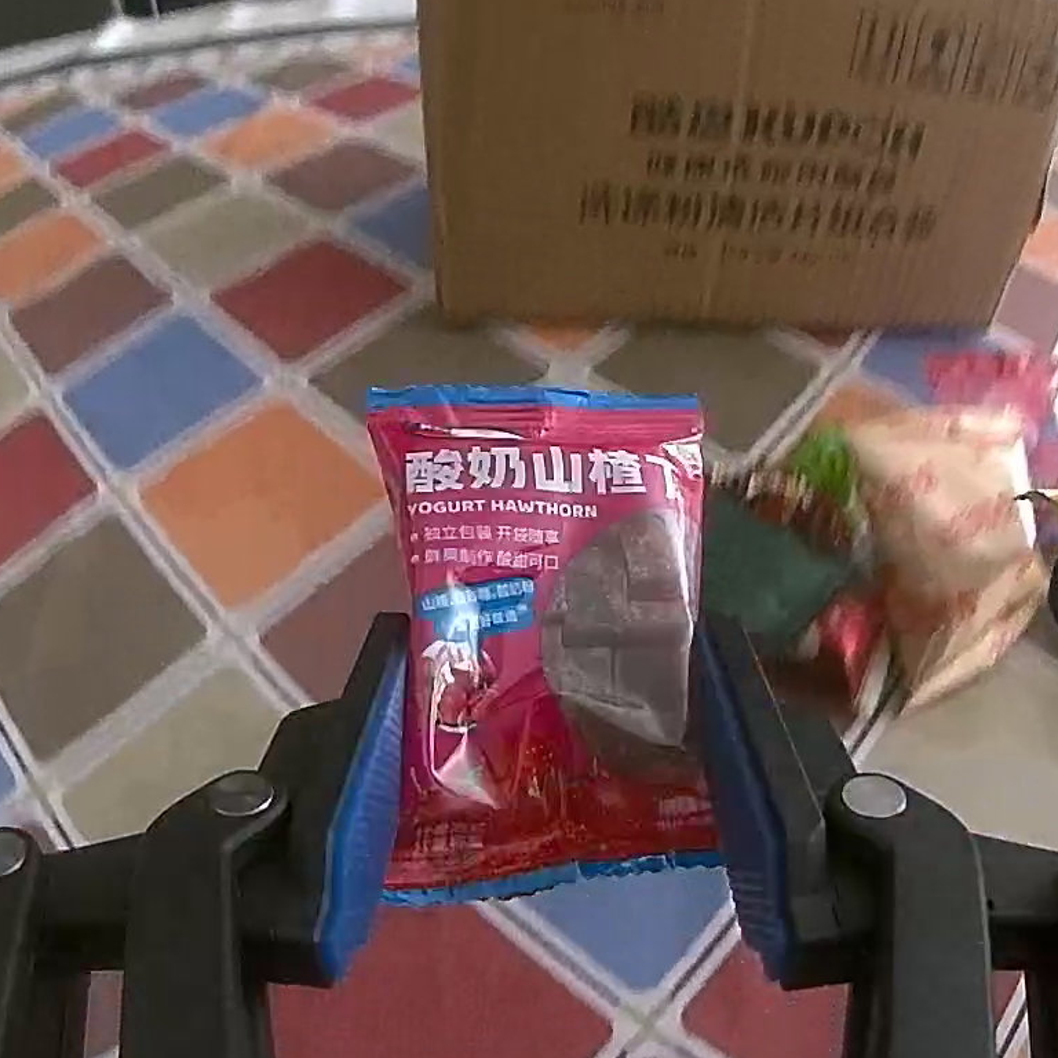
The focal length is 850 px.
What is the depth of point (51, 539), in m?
0.248
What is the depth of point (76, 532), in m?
0.250
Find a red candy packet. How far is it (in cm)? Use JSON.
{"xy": [546, 509], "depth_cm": 12.1}
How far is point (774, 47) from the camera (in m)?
0.241
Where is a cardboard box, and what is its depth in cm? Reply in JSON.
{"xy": [690, 105], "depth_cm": 25.6}
